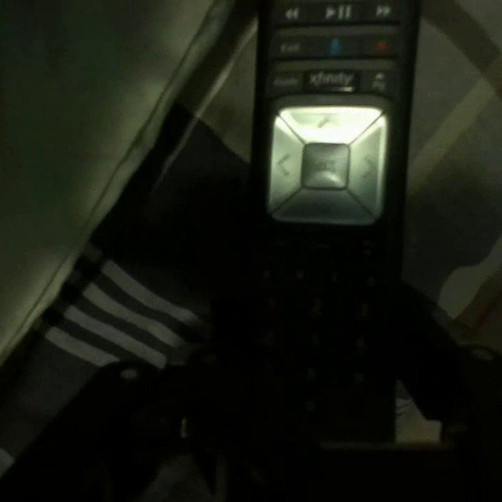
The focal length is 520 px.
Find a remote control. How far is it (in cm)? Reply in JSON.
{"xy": [327, 172], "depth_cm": 13.7}
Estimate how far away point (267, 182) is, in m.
0.140
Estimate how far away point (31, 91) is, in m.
0.132
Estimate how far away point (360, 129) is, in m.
0.134
